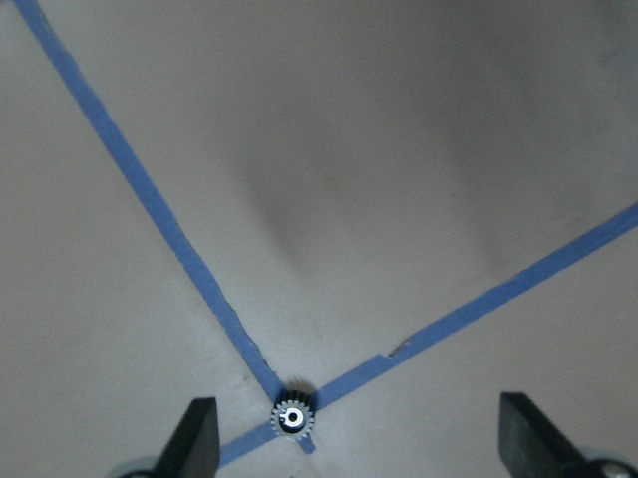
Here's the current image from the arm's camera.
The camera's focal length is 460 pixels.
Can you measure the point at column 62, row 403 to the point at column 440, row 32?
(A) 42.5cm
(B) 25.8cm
B

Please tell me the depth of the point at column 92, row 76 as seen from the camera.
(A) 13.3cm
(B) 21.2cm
B

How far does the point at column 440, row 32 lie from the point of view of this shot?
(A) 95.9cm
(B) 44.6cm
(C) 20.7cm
C

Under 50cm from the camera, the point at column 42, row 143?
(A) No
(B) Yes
B

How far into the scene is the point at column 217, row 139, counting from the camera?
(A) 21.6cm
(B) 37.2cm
A

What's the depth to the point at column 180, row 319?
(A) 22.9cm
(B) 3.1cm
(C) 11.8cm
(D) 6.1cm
A

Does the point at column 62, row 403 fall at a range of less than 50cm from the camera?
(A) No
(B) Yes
B

